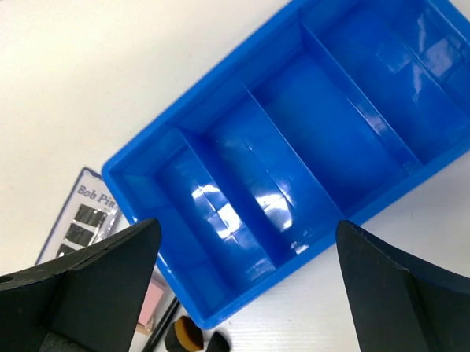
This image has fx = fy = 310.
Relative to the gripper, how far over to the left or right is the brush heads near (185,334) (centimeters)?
Left by 8.1 centimeters.
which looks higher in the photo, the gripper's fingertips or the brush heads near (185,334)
The gripper's fingertips.
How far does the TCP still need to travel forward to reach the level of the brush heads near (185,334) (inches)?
0.7 inches.
